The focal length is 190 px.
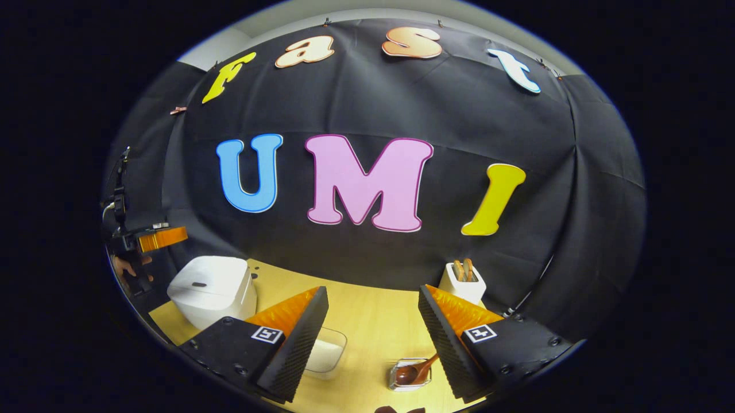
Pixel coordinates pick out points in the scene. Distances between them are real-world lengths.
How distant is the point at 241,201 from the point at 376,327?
67.6 centimetres

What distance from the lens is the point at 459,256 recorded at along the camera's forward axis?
0.590 metres

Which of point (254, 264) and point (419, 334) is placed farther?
point (254, 264)

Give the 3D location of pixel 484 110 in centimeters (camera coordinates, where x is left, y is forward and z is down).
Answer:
(-32.4, 36.7, -32.1)

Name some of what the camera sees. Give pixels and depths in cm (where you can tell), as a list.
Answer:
- clear chopstick holder (392, 378)
- rice container (327, 354)
- table (372, 310): 57.0 cm

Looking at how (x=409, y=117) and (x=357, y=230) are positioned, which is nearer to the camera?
(x=409, y=117)

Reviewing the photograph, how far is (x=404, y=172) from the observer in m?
0.491

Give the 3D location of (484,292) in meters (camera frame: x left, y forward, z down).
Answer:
(-0.490, 0.593, 0.392)

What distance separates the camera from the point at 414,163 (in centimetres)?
47.8

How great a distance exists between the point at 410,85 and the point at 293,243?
2.244ft

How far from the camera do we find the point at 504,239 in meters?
0.527

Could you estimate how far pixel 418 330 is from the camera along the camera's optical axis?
462 millimetres

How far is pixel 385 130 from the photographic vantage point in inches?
17.67

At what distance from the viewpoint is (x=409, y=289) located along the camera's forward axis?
677 mm

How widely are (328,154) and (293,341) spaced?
19.63 inches

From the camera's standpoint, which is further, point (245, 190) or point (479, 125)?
point (245, 190)

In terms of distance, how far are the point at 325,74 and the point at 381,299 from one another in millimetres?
907

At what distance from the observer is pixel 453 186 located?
1.603ft
